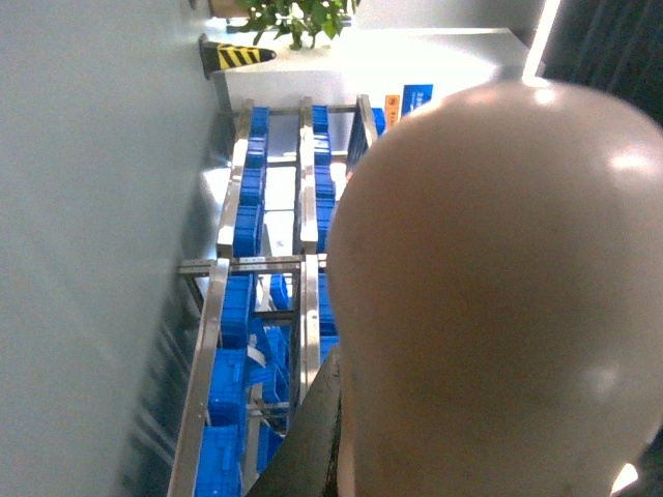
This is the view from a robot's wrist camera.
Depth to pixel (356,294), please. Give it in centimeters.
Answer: 6.6 centimeters
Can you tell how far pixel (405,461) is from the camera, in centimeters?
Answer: 6.5 centimeters
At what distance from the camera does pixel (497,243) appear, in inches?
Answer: 2.1 inches
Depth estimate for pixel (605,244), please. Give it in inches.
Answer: 2.1 inches
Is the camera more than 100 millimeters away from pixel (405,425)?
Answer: no
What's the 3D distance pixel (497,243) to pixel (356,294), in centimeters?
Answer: 2.3 centimeters
